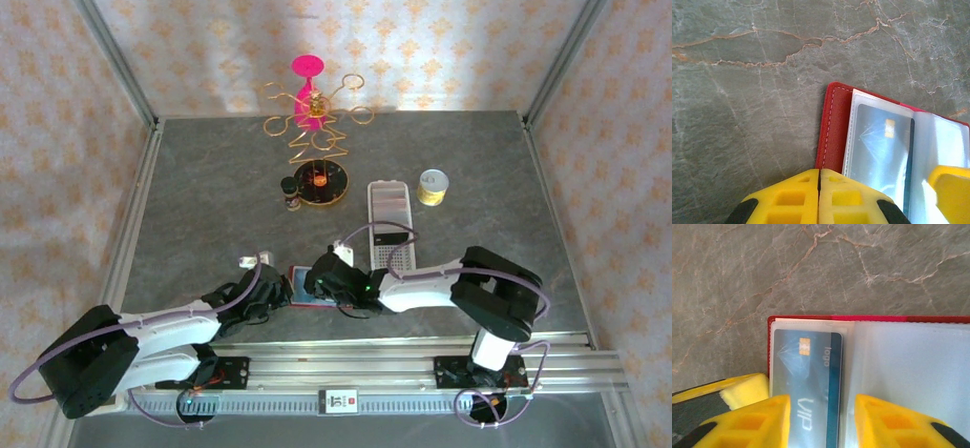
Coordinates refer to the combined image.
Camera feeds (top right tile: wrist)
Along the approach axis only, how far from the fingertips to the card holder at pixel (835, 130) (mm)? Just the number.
16
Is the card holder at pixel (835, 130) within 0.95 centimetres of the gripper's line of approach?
No
